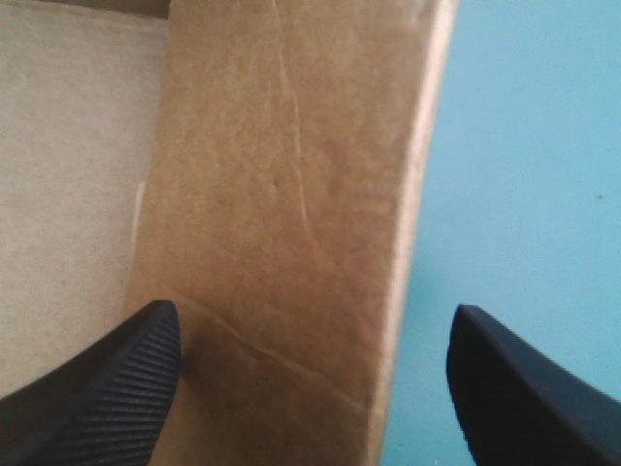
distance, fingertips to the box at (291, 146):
5.0 cm.
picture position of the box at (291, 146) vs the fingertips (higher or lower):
Higher.
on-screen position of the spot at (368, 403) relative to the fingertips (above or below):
Below.
